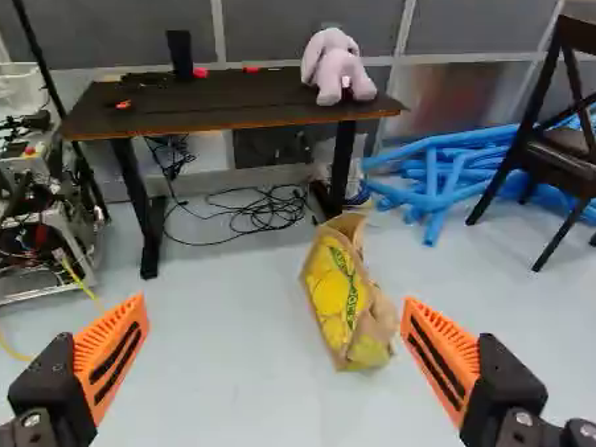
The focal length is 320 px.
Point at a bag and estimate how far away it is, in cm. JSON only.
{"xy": [356, 318], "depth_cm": 95.0}
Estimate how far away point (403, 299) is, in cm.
124.4
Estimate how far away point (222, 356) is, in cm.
106.5
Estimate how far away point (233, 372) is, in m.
1.023
